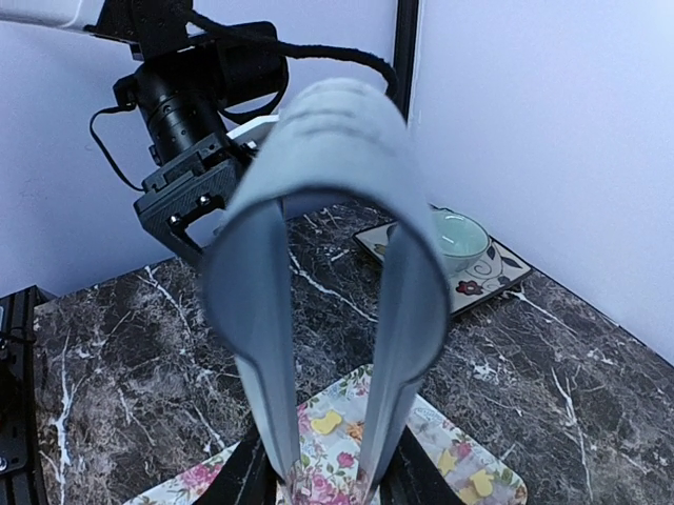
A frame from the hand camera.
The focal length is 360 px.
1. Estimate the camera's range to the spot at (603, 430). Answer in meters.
~0.284 m
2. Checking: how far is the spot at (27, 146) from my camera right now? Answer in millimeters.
~351 mm
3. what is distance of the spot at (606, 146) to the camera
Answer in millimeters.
~391 mm
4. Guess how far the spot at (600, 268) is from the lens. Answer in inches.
~17.7 in
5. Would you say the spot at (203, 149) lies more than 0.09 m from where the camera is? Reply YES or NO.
YES
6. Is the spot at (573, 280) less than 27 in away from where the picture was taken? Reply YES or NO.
YES
